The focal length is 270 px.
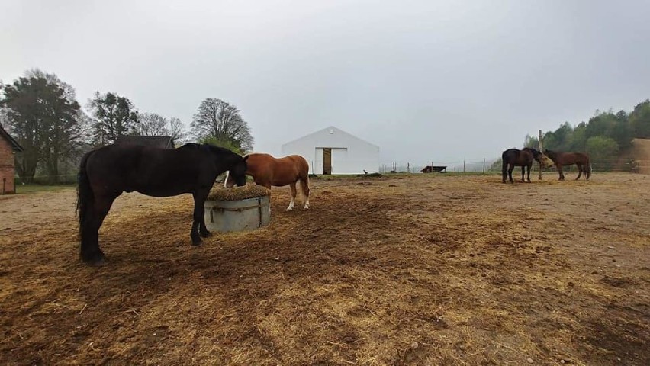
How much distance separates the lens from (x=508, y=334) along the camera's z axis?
1.93 metres

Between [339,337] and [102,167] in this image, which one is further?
[102,167]

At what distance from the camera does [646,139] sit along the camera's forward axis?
3622cm

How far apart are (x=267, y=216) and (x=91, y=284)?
2878 millimetres

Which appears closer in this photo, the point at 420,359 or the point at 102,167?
the point at 420,359

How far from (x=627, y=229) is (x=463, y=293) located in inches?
170

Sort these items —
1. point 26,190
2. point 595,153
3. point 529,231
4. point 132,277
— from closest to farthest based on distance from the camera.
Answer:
point 132,277, point 529,231, point 26,190, point 595,153

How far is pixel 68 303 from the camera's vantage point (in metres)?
2.46

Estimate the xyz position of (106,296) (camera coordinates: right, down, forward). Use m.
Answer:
(-2.09, 1.09, 2.56)

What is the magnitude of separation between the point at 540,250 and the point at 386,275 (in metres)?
2.41

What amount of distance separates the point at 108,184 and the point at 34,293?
1306mm

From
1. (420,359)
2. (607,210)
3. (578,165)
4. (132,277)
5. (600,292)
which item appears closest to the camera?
(420,359)

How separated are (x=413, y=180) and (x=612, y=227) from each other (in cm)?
1231

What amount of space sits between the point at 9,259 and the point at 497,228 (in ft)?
24.6

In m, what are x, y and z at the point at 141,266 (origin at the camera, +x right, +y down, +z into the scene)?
(-2.27, 1.04, 3.32)

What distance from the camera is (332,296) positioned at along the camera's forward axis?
2.49 metres

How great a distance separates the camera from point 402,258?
3430 mm

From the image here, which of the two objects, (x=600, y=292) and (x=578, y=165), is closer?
(x=600, y=292)

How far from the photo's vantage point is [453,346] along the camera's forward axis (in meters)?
1.79

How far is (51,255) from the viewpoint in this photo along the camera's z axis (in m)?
3.75

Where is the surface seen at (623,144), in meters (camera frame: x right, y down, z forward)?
(40.04, -5.16, 35.88)

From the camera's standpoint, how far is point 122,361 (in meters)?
1.71

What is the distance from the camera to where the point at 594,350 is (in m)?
1.77
